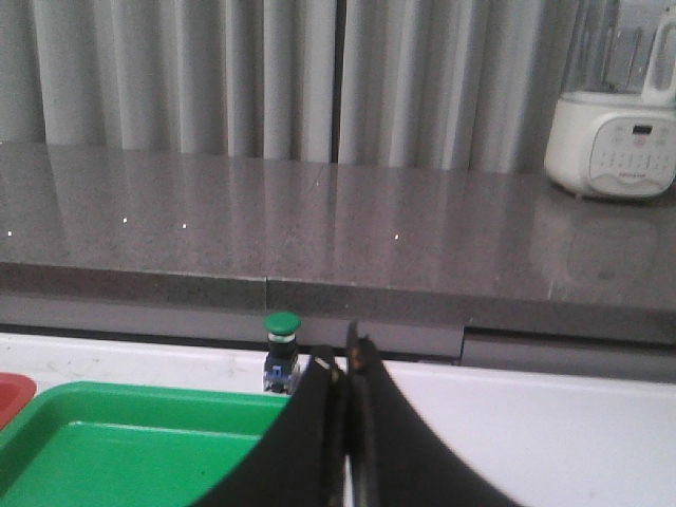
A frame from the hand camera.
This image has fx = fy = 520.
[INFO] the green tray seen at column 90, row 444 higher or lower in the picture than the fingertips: lower
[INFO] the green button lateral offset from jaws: left: 5.9 centimeters
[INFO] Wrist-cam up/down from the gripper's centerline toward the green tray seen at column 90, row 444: down
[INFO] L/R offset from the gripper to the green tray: left: 21.8 centimeters
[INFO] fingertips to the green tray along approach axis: 26.7 centimeters
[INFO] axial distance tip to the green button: 37.0 centimeters
